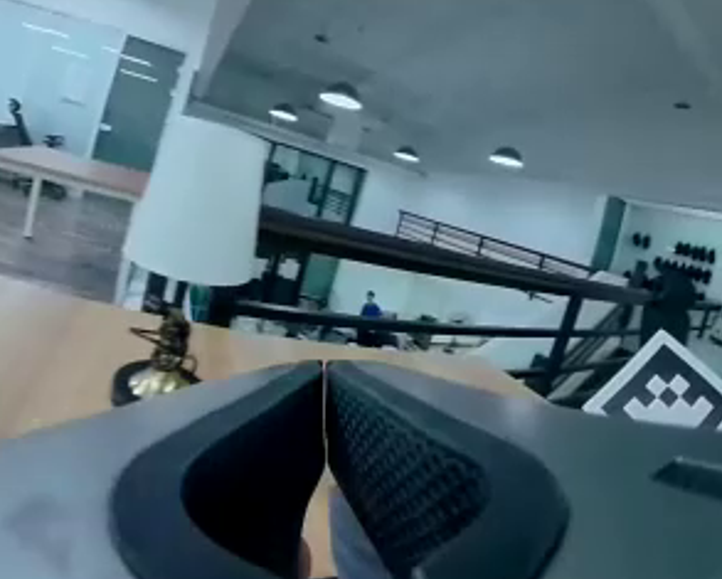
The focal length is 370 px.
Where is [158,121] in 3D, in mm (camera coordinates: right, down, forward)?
(-2651, -2086, 4067)

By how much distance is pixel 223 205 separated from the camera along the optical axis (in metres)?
0.381

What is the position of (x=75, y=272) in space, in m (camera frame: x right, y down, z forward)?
(-2.030, -0.012, 2.264)

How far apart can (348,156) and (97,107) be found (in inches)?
188.98

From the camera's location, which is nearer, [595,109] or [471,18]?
[471,18]

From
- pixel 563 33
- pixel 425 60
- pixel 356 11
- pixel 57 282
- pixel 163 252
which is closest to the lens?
pixel 163 252

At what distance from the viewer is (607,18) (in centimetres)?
270.3

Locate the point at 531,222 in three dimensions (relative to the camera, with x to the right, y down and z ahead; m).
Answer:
(2.883, -1.009, 6.057)

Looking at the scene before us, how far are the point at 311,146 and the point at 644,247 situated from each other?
6.068m

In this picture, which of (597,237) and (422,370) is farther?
(597,237)

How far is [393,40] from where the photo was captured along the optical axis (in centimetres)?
417.0

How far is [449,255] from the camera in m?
1.087

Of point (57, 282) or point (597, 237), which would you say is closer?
point (57, 282)

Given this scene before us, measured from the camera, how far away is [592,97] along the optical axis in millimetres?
4430

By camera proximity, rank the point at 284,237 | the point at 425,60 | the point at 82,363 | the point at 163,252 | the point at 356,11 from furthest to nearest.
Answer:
the point at 425,60, the point at 356,11, the point at 284,237, the point at 82,363, the point at 163,252

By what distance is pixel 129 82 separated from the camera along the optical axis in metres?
3.673

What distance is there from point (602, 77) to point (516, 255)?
308.2cm

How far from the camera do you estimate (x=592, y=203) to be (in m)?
5.419

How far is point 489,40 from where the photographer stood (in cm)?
368.4

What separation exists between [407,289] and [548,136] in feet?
12.735

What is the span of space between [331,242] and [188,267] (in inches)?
20.85

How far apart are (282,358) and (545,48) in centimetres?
464.8

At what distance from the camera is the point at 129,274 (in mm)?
2052
